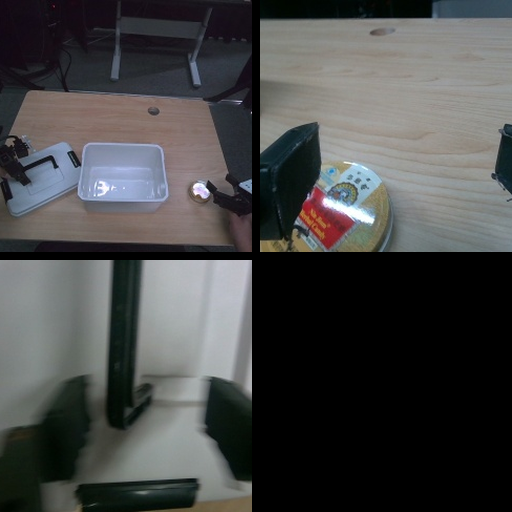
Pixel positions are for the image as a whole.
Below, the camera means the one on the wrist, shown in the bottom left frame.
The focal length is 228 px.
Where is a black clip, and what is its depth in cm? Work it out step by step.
Pixel: (138, 493)
Endpoints: (79, 499), (196, 493)
Apparent size = √((196 − 79)² + (499 − 493)²) = 117 px
Actual size ≈ 7.0 cm
Distance from the camera = focal length × actual size / apparent size = 228 × 7.0 / 117 = 13.6 cm
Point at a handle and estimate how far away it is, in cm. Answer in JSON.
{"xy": [122, 354], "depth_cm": 7.6}
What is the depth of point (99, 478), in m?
0.13
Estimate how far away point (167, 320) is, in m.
0.12
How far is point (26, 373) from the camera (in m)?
0.11
